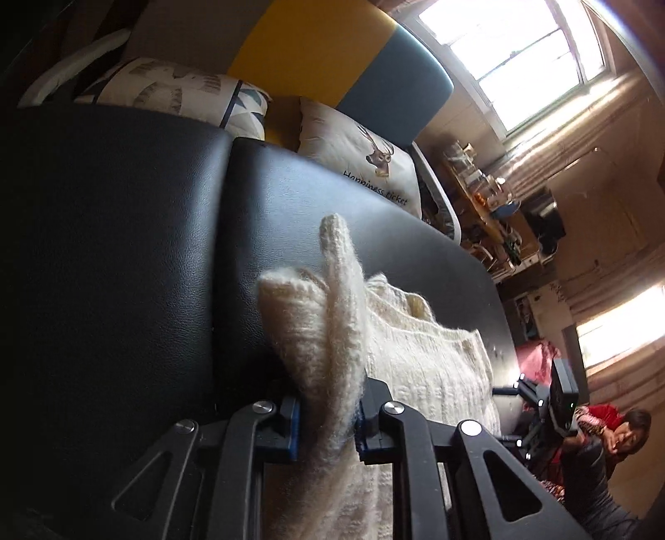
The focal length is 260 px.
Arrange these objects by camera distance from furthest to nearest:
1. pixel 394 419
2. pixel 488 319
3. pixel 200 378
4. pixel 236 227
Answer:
pixel 488 319 → pixel 236 227 → pixel 200 378 → pixel 394 419

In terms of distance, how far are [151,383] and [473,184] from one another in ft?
4.94

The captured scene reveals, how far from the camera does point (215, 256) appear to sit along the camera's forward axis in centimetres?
21.2

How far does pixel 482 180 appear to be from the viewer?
3.668ft

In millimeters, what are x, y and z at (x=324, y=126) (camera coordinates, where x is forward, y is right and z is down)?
(631, -10, -469)

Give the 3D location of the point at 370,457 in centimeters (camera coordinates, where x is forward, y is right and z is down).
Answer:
(6.8, 1.4, 5.4)

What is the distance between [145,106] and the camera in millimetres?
324

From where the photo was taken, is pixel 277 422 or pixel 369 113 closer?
pixel 277 422

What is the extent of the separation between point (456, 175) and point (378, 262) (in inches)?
46.16

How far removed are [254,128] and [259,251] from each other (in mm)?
433

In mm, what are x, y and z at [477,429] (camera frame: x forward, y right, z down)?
(63, 49, 46)

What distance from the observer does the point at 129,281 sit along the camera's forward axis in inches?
6.05

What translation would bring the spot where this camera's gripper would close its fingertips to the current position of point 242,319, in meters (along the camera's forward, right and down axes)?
(0.073, -0.071, -0.009)

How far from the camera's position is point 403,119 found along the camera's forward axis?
801 millimetres

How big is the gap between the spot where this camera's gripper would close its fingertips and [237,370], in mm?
93

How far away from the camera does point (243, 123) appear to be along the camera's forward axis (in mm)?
467

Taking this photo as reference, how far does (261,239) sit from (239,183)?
0.08 meters

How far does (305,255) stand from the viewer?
0.27 m

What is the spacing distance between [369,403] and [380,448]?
0.02m

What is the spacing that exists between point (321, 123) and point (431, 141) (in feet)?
2.97

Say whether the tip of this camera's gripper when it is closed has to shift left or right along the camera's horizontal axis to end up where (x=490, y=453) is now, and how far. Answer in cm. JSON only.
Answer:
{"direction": "right", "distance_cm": 4.9}

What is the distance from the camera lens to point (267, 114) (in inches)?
26.39

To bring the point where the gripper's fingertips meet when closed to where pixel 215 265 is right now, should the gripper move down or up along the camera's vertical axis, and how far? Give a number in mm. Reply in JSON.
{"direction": "up", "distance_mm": 55}

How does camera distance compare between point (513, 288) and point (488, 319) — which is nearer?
point (488, 319)

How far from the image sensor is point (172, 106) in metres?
0.36

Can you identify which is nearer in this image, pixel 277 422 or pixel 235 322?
pixel 277 422

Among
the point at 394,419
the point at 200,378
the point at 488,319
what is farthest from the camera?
the point at 488,319
